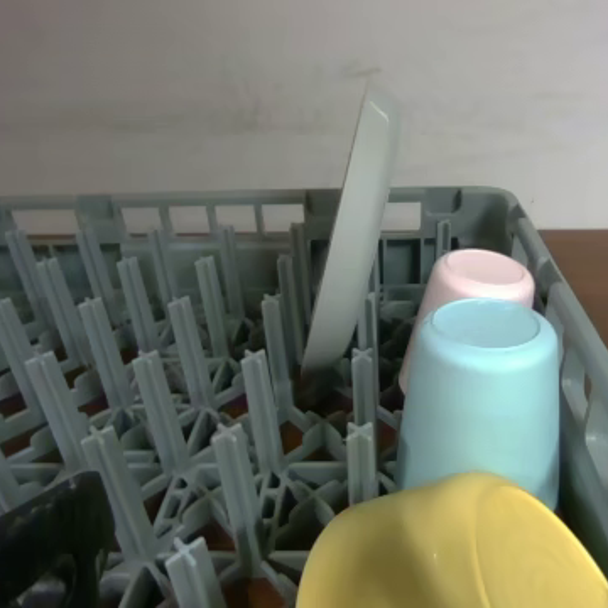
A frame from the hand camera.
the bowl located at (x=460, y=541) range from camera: 14.3cm.
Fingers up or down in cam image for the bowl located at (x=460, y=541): Down.
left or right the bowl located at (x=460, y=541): Right.
